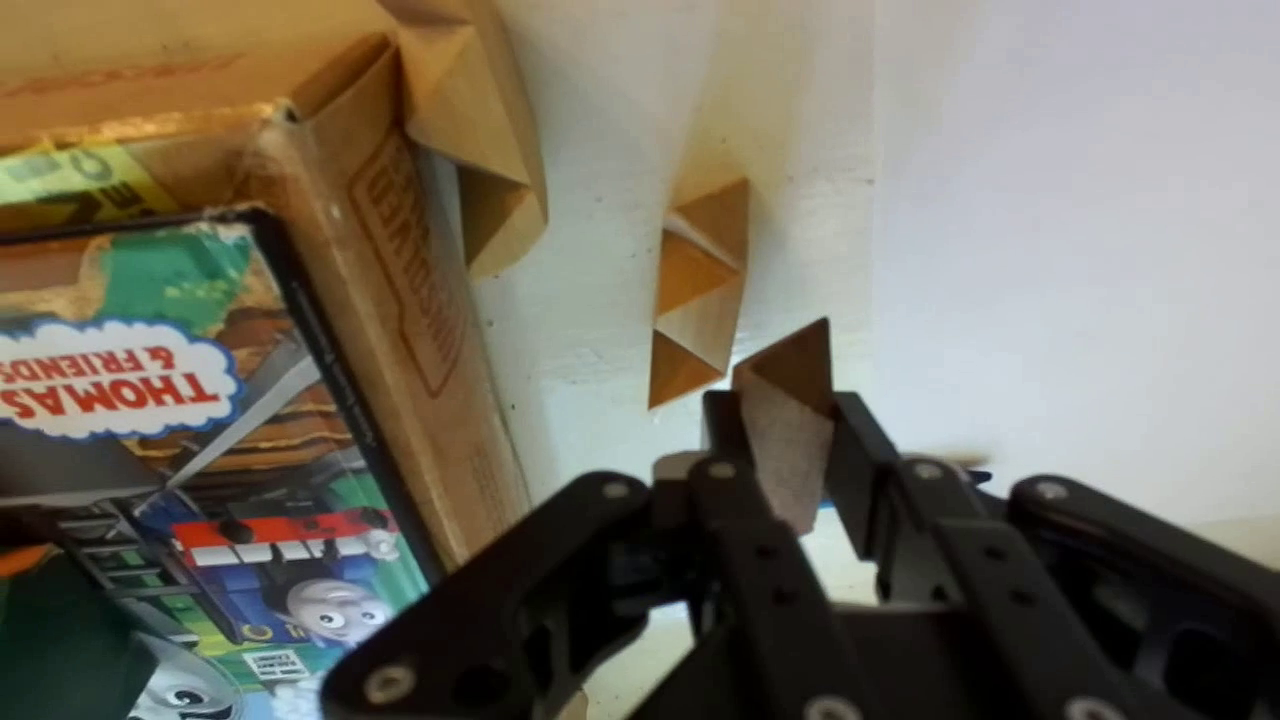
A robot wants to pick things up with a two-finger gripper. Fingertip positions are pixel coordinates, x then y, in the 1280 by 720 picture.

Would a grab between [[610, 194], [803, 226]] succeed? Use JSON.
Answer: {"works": true}

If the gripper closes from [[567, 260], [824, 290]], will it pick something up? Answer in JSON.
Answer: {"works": true}

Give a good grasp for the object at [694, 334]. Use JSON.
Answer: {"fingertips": [[615, 288], [773, 296]]}

